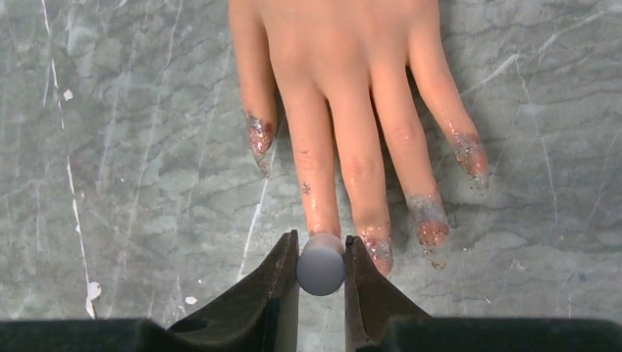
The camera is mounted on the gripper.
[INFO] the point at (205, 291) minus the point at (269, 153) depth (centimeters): 3.4
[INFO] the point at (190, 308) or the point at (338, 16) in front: point at (338, 16)
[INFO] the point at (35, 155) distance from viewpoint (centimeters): 28.6
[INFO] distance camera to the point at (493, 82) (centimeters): 16.8
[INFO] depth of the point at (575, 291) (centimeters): 16.9
